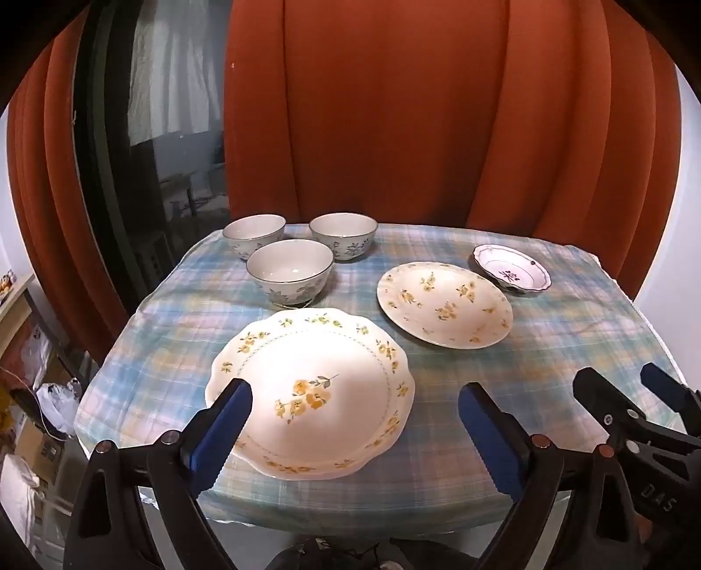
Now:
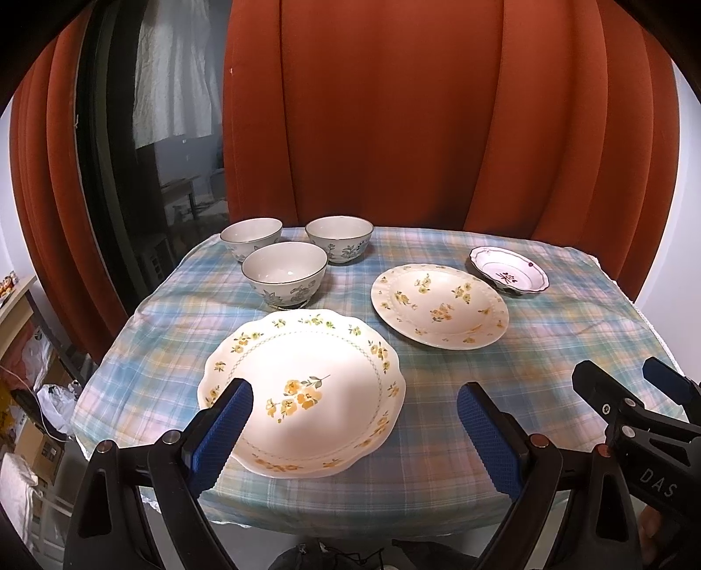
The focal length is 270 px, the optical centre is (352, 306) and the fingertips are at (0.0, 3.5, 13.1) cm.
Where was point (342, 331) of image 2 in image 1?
[350, 330]
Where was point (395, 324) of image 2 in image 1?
[402, 323]
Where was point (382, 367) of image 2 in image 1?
[391, 367]
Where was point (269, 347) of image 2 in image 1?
[276, 347]
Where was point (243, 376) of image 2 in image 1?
[246, 376]
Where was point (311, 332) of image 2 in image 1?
[318, 331]
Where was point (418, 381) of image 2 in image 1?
[425, 380]
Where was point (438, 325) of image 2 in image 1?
[444, 324]
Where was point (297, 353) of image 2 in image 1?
[304, 352]
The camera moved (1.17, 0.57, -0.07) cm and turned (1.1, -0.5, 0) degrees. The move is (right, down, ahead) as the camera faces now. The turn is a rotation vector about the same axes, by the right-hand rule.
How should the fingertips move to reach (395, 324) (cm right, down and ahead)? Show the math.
Match in image 1: (402, 323)
Lens distortion: small
Without the rotation = (402, 323) rotated by (-1.1, 0.5, 0) degrees = (405, 328)
Parallax in x = 405 - 395 = 10 px
Pixels from centre = 405 - 352 = 53 px
Depth = (focal length · move right - pixels from centre · move ahead) / parallax = (270 · 1.17 - 53 · (-0.07)) / 10 = (315.9 - (-3.71)) / 10 = 319.61 / 10 = 32.0 cm
Right of the camera = (x - centre x) · depth / focal length = (395 - 352) · 32.0 / 270 = 5.1 cm
Down from the camera = (y - centre y) · depth / focal length = (324 - 306) · 32.0 / 270 = 2.1 cm
From the fingertips = (right, down, depth) - fingertips = (5.1, 2.1, 32.0) - (0.0, 3.5, 13.1) = (5.1, -1.4, 18.9) cm
Between the fingers? no
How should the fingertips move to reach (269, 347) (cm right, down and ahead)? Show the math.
Match in image 1: (276, 347)
Lens distortion: small
Without the rotation = (276, 347) rotated by (-1.1, 0.5, 0) degrees = (278, 352)
Parallax in x = 278 - 269 = 9 px, too small to triangulate
Depth ≈ 31.7 cm
Right of the camera ≈ -10.2 cm
Down from the camera ≈ 5.0 cm
From the fingertips = (right, down, depth) - fingertips = (-10.2, 5.0, 31.7) - (0.0, 3.5, 13.1) = (-10.2, 1.5, 18.6) cm
Between the fingers? no
